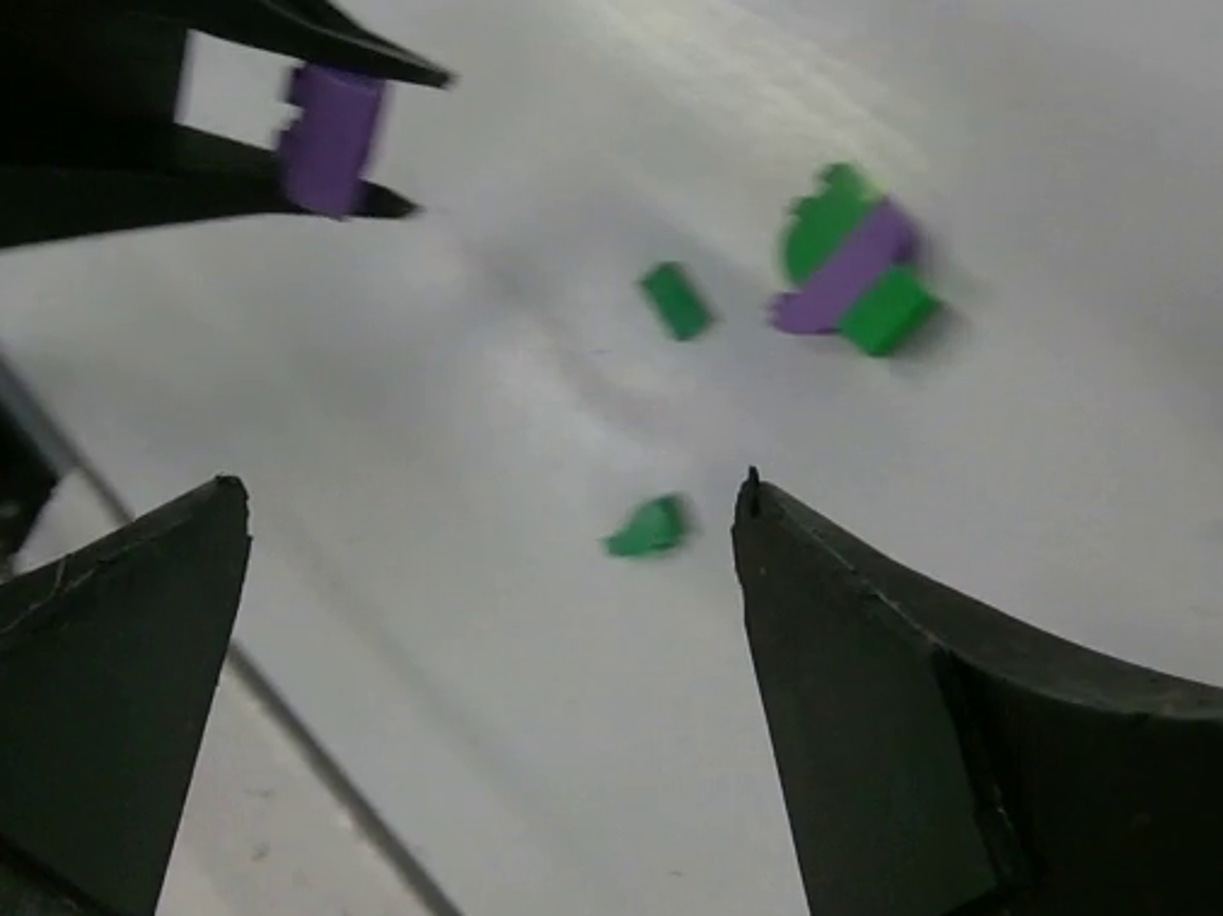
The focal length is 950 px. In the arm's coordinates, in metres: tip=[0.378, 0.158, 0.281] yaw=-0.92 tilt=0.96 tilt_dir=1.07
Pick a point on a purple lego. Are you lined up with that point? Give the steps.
Purple lego: at (327, 143)
Going straight down, the gripper lands at: (852, 411)
Gap right in the picture ≈ -0.075 m
Gap up in the picture ≈ 0.073 m
Picture right, in the arm's axes = (cos(yaw), sin(yaw)) = (cos(-0.92), sin(-0.92)) = (0.606, -0.796)
Picture up, in the arm's axes = (-sin(yaw), cos(yaw)) = (0.796, 0.606)
Move = gap right · picture right + gap up · picture up = -0.075 · (0.606, -0.796) + 0.073 · (0.796, 0.606) = (0.013, 0.104) m
New position = tip + move = (0.378, 0.158) + (0.013, 0.104) = (0.391, 0.262) m
Length of the move = √(0.013² + 0.104²) = 0.105 m
Lined up (within 0.02 m)? 0.105 ≥ 0.02, so no
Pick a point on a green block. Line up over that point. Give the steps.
Green block: at (665, 283)
Going straight down, the gripper lands at: (852, 411)
Gap right in the picture ≈ -0.076 m
Gap up in the picture ≈ 0.054 m
Picture right, in the arm's axes = (cos(yaw), sin(yaw)) = (cos(-0.92), sin(-0.92)) = (0.606, -0.796)
Picture up, in the arm's axes = (-sin(yaw), cos(yaw)) = (0.796, 0.606)
Move = gap right · picture right + gap up · picture up = -0.076 · (0.606, -0.796) + 0.054 · (0.796, 0.606) = (-0.003, 0.093) m
New position = tip + move = (0.378, 0.158) + (-0.003, 0.093) = (0.375, 0.251) m
Length of the move = √((-0.003)² + 0.093²) = 0.093 m
Lined up to begin with (within 0.02 m)? 0.093 ≥ 0.02, so no
